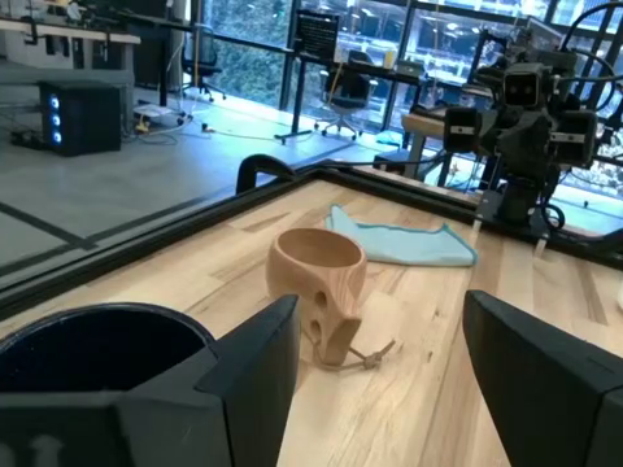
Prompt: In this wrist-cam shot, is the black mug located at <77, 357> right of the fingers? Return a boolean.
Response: false

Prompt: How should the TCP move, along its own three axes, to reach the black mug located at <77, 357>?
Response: 6.0 inches left, 3.2 inches down, 3.5 inches forward

